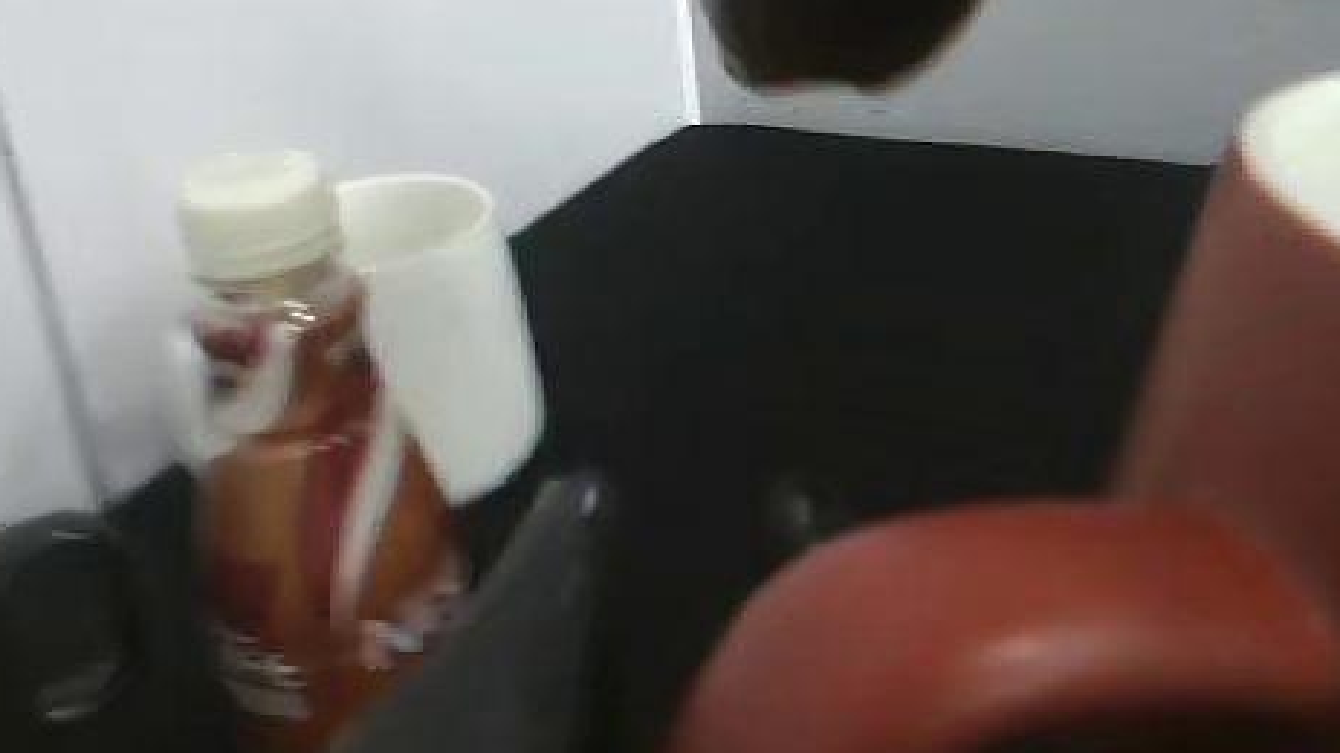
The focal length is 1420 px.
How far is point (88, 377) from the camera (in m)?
0.474
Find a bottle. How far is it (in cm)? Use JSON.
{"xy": [337, 574], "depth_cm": 30.7}
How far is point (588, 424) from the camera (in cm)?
49.1
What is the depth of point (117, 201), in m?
0.478
